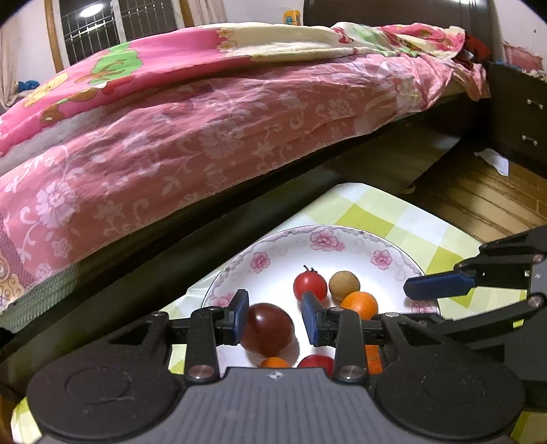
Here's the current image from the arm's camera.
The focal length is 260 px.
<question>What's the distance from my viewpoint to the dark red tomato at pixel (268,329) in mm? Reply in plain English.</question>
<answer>Seen from the camera, the dark red tomato at pixel (268,329) lies at a depth of 158 mm.</answer>
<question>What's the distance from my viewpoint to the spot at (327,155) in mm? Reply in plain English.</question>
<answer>Seen from the camera, the spot at (327,155) lies at a depth of 300 mm.</answer>
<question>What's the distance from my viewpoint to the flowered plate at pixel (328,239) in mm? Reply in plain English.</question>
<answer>Seen from the camera, the flowered plate at pixel (328,239) lies at a depth of 233 mm.</answer>
